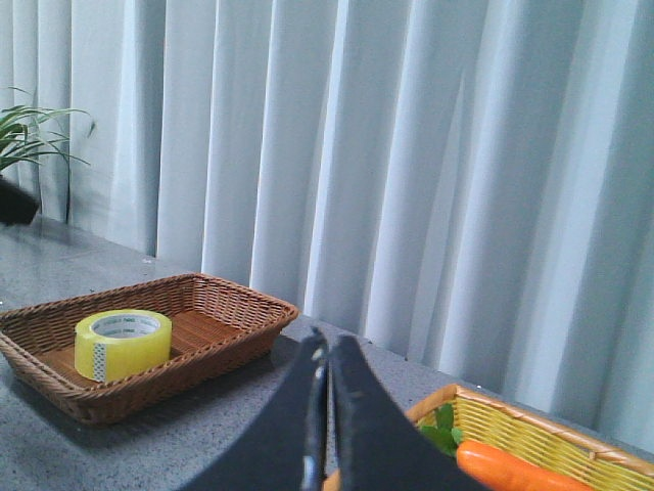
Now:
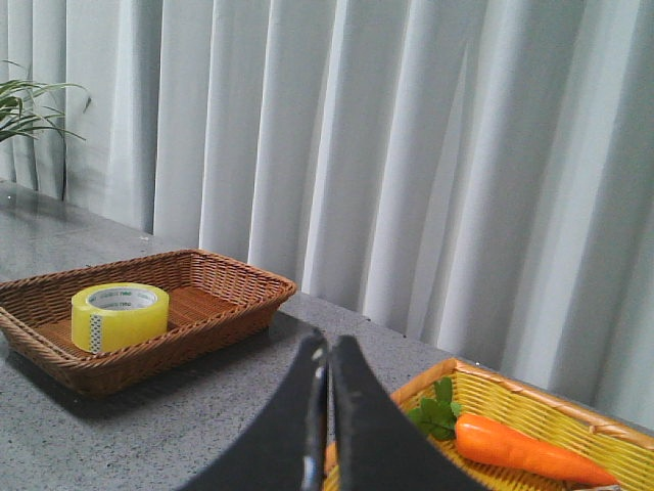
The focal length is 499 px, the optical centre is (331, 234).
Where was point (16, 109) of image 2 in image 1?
[21, 136]
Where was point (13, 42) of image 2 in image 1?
[19, 69]
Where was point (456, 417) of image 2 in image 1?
[457, 444]
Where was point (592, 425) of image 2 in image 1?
[592, 451]
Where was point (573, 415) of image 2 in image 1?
[574, 441]
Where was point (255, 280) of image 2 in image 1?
[257, 304]
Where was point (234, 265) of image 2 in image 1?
[236, 289]
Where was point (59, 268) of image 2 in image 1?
[63, 293]
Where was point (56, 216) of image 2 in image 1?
[60, 239]
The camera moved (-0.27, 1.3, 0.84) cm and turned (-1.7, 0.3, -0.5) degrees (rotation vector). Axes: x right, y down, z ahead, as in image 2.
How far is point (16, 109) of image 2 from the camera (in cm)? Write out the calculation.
In image 1: (21, 136)
Lens distortion: small
Without the rotation = (21, 136) rotated by (1.7, -0.3, 0.5) degrees = (16, 117)
Shift in y = 117 - 109 = 8 px, too small to triangulate
Depth by eye ~ 113.2 cm
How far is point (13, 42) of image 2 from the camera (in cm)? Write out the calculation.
In image 1: (19, 69)
Lens distortion: small
Without the rotation = (19, 69) rotated by (1.7, -0.3, 0.5) degrees = (14, 49)
Shift in y = 49 - 42 = 7 px, too small to triangulate
Depth by eye ~ 125.8 cm
